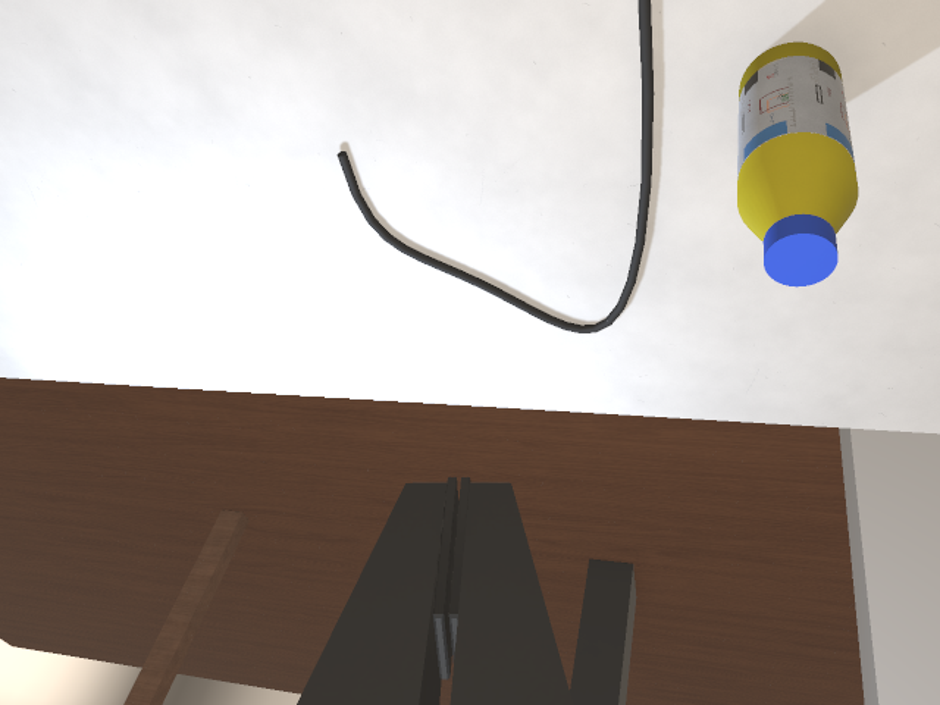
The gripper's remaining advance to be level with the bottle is 247 mm.
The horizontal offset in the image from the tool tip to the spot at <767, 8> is 135 mm to the right.
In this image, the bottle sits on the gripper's right.
